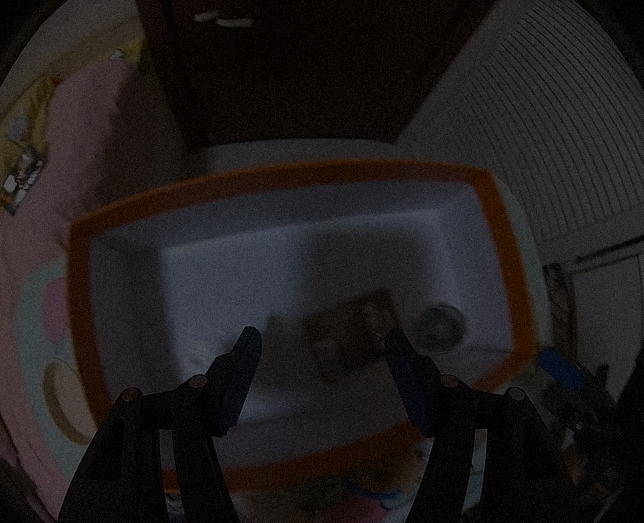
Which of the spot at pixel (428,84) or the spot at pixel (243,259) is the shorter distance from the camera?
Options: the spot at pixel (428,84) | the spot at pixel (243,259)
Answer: the spot at pixel (243,259)
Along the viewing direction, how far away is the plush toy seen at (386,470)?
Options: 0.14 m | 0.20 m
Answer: 0.14 m
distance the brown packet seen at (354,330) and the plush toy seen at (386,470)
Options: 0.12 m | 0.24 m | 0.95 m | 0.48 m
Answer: 0.12 m
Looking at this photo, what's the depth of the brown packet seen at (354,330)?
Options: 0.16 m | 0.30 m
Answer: 0.16 m
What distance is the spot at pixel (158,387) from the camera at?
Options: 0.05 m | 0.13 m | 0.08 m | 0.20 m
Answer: 0.13 m
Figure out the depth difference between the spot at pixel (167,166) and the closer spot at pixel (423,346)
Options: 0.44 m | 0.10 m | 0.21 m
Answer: 0.44 m
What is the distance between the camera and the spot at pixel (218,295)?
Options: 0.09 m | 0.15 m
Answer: 0.15 m
